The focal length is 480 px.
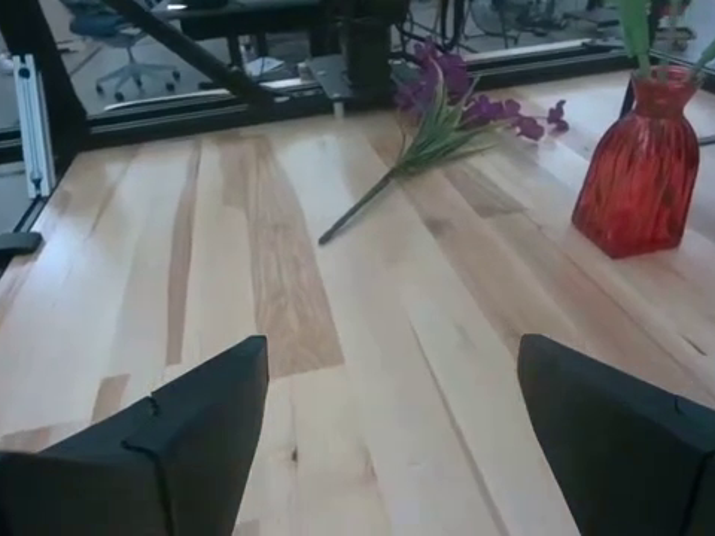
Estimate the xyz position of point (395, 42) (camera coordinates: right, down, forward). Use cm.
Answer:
(4.6, -27.6, 59.2)

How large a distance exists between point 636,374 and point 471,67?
516 millimetres

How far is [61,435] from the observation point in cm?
23.5

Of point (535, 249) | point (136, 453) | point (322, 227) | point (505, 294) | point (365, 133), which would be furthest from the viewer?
point (365, 133)

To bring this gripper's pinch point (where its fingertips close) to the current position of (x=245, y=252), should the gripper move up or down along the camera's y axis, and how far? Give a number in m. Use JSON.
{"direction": "up", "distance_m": 0.031}

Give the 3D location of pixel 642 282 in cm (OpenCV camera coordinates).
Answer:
(17.6, 0.9, 30.1)

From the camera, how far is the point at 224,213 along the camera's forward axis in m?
0.408

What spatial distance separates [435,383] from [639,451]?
0.181 meters

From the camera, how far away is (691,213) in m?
0.360

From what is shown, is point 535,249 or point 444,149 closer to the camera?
point 535,249

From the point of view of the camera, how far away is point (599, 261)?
32.1cm

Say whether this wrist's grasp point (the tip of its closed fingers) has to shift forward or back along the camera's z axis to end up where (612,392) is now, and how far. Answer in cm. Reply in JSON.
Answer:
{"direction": "back", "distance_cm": 3.3}

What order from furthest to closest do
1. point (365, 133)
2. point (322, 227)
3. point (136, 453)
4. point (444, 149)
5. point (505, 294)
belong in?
point (365, 133) → point (444, 149) → point (322, 227) → point (505, 294) → point (136, 453)

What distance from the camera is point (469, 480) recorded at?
0.670 feet

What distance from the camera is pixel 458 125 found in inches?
19.49

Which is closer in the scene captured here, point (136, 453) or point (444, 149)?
point (136, 453)

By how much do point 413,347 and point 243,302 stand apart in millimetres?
114

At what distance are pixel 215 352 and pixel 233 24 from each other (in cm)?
92.0

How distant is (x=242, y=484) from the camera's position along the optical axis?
8.8cm

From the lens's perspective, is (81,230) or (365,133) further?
(365,133)

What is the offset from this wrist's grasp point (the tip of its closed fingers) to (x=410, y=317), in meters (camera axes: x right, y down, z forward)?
(0.023, 0.010, 0.179)

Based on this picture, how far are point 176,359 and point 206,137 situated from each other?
35.4cm

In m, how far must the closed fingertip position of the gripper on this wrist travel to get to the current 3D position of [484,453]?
0.131

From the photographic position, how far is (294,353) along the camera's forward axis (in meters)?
0.270

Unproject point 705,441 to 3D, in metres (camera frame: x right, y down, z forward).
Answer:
(0.044, 0.022, 0.062)

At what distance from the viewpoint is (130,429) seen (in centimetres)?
6.3

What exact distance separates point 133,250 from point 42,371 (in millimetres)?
122
